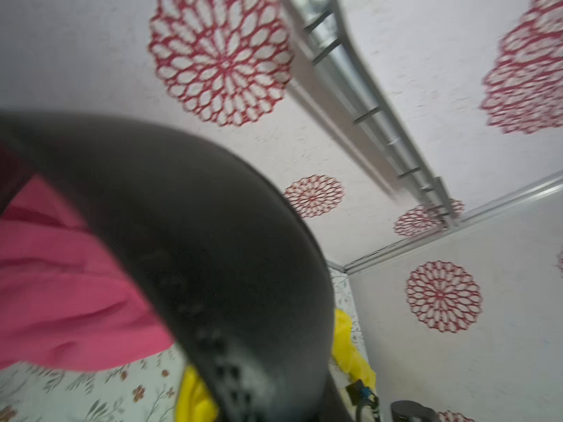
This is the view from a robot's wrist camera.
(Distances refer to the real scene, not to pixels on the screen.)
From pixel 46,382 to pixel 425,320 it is 90.3 cm.
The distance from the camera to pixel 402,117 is 45.0 cm.
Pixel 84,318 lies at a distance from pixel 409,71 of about 55.0 cm.
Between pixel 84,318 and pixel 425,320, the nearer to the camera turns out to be pixel 84,318.
